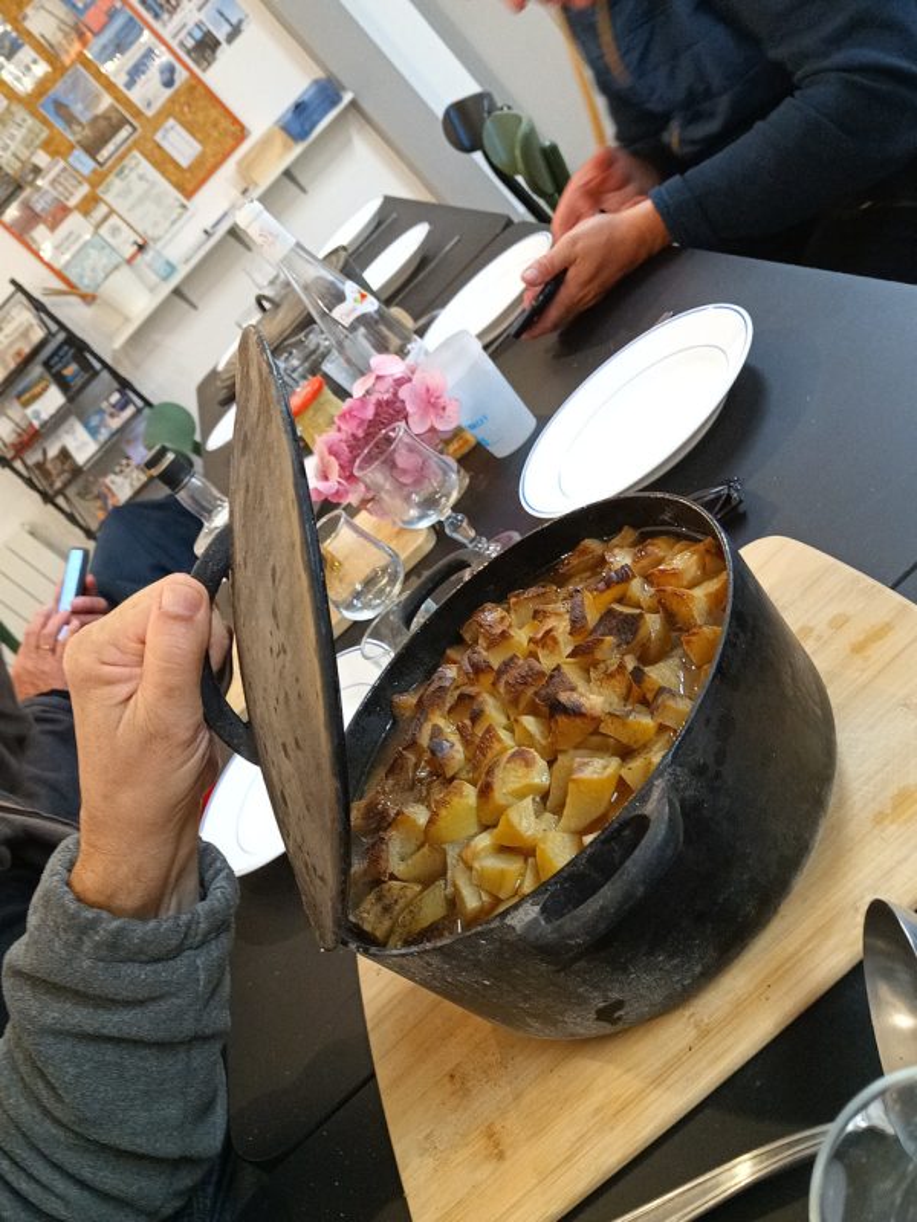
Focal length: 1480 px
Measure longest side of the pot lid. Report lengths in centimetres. Around 30.2 centimetres, longest side.
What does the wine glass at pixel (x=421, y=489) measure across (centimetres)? I'd put it at 6.7 centimetres.
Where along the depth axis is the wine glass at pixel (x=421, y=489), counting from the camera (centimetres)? It's roughly 118.4 centimetres from the lens.
